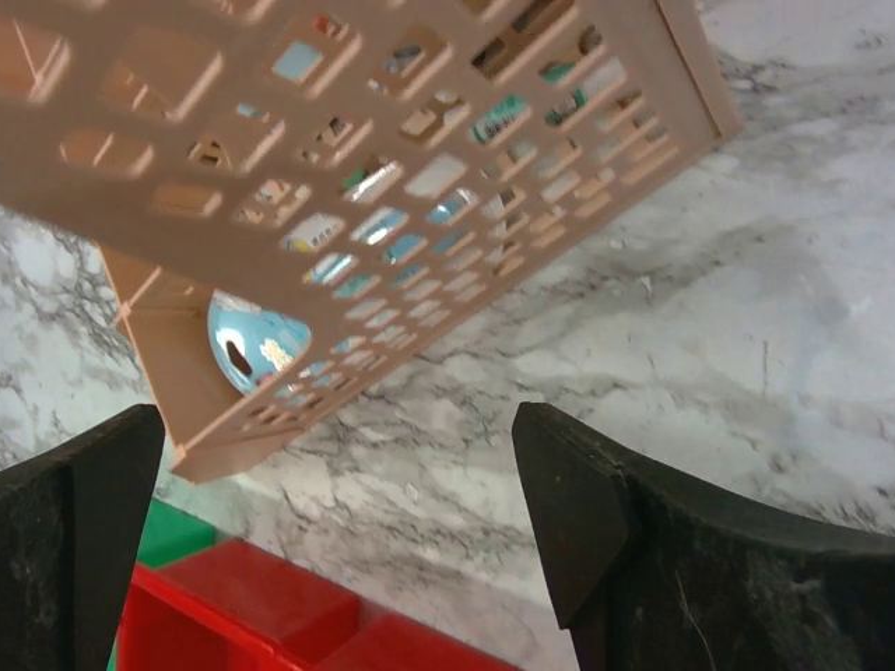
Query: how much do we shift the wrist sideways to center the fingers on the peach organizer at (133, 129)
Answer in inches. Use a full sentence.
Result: With respect to the gripper tips, the lateral displacement of the peach organizer at (133, 129) is 1.2 in to the left.
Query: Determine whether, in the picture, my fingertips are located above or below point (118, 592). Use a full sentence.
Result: In the picture, the fingertips are above point (118, 592).
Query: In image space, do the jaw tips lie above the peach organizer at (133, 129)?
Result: No.
